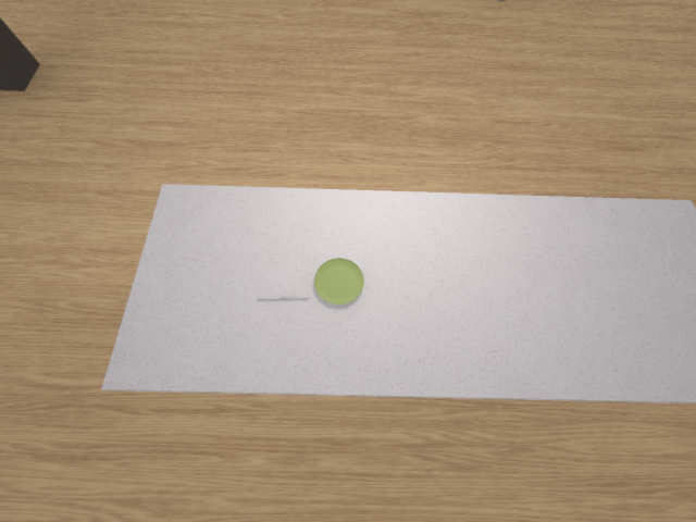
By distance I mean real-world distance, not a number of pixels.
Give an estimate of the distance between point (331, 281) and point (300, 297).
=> 100 millimetres
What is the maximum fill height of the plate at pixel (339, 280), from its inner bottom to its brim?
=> 10 millimetres
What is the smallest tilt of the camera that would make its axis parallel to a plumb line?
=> 24°
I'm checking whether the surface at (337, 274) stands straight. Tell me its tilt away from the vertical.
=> 90°
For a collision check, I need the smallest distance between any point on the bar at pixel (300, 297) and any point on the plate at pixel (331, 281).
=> 25 millimetres
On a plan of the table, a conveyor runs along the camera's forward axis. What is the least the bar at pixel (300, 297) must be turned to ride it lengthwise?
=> 85°
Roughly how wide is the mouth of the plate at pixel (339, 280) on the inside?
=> 141 millimetres
